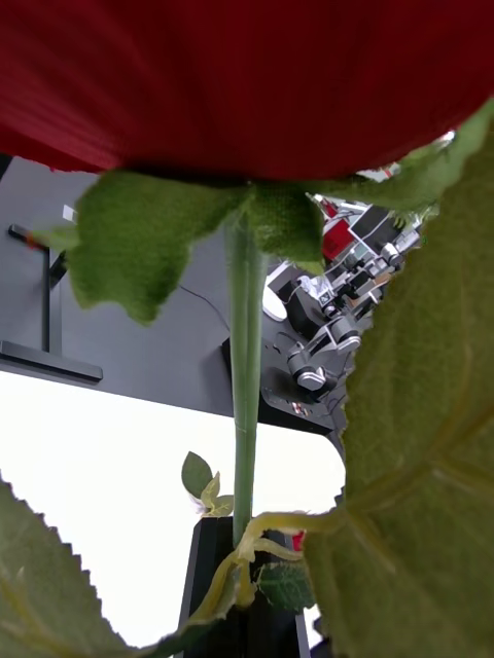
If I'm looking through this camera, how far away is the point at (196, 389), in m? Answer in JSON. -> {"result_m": 2.11}
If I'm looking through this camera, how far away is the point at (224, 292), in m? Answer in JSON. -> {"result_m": 3.26}
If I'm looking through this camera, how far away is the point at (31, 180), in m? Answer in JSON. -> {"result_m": 2.26}
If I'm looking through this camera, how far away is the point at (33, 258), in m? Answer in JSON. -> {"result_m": 1.84}
